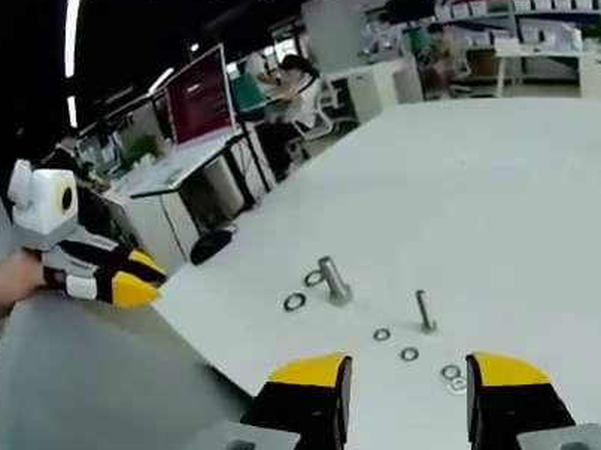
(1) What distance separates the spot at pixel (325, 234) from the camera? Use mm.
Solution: 567 mm
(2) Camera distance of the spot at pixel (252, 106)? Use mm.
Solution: 2193 mm
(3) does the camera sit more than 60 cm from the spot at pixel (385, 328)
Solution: no
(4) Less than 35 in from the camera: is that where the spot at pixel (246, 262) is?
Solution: yes
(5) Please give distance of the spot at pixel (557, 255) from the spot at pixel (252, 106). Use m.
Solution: 2.207 m
